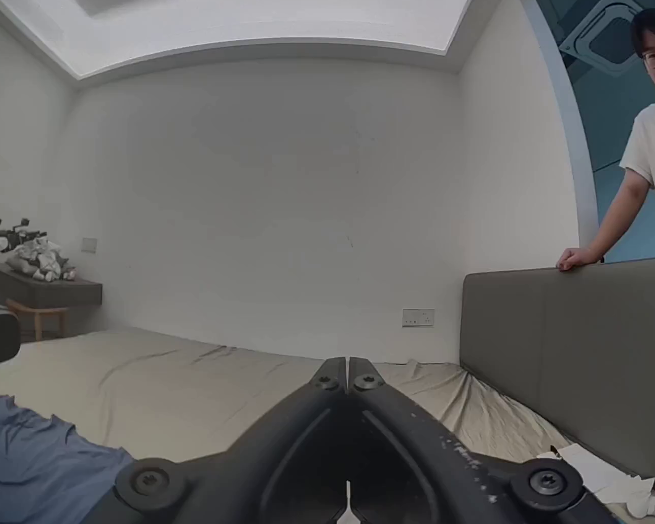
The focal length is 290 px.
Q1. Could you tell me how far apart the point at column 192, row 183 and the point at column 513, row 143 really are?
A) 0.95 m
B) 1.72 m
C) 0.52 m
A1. B) 1.72 m

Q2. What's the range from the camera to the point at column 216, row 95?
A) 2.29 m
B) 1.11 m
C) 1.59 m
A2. C) 1.59 m

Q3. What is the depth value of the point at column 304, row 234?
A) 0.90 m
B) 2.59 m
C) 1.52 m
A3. C) 1.52 m

